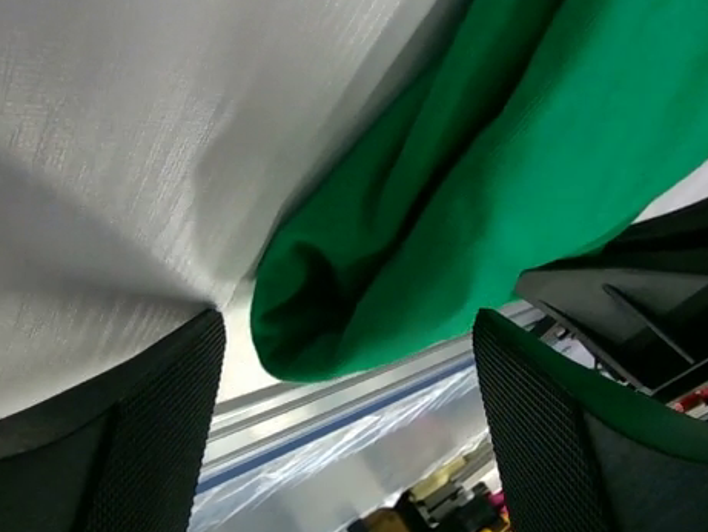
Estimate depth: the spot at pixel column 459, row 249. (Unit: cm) 13.7 centimetres.
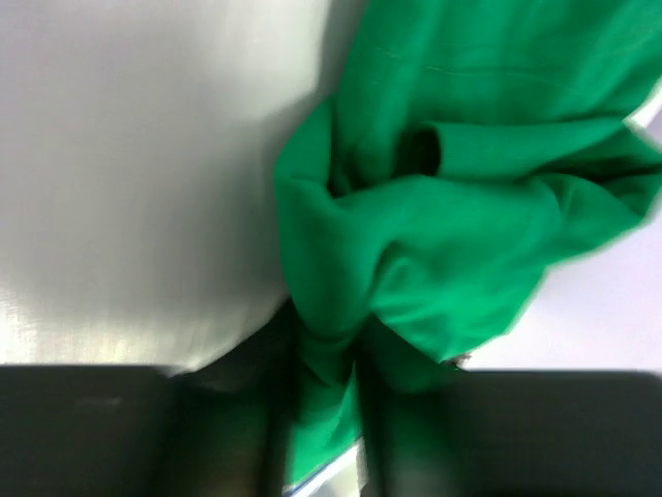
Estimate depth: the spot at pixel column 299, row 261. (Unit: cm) 10.7 centimetres.
